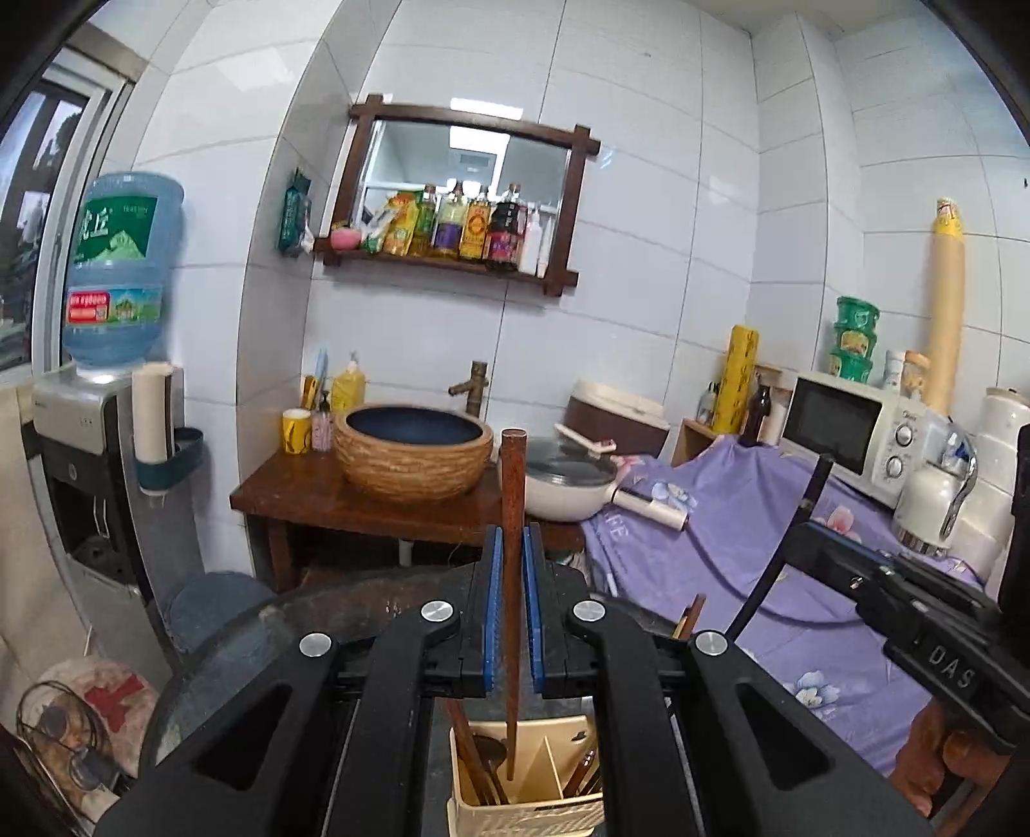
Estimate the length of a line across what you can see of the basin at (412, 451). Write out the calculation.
True span ≈ 34.7 cm
Edges: (333, 442), (486, 466)
Apparent span = √((486 - 333)² + (466 - 442)²) = 155 px
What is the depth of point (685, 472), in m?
1.093
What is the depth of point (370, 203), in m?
0.977
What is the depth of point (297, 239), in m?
0.736
